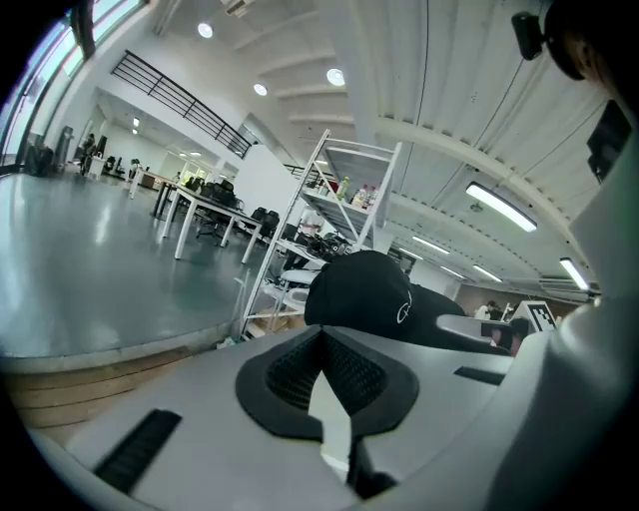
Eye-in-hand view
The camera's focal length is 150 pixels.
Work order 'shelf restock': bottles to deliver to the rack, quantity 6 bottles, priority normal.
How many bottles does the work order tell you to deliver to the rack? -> 6 bottles
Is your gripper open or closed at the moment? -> Partly open
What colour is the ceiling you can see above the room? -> The ceiling is white.
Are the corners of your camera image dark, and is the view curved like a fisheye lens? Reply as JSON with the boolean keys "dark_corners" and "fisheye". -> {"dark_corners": true, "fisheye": true}
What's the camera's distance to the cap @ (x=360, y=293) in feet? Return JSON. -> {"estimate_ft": 0.6}
